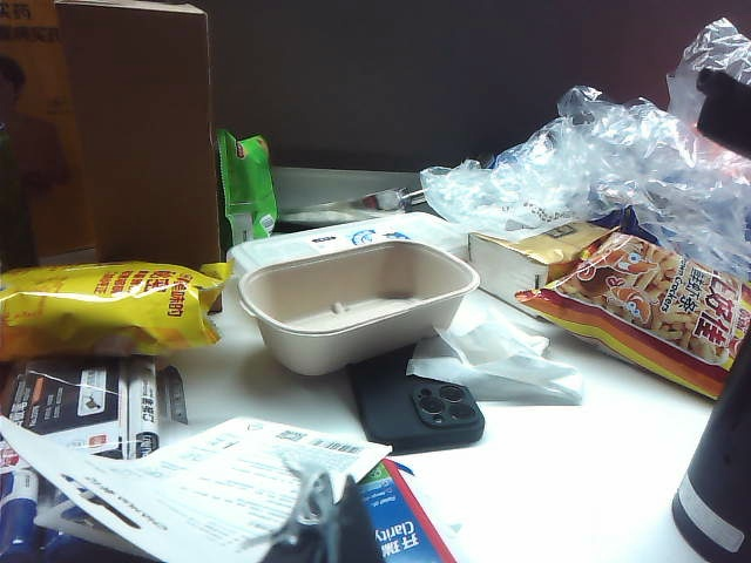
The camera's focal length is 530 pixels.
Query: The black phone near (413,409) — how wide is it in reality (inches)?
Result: 3.1 in.
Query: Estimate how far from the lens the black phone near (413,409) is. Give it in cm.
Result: 35.5 cm.
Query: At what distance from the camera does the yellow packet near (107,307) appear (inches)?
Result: 13.0 in.
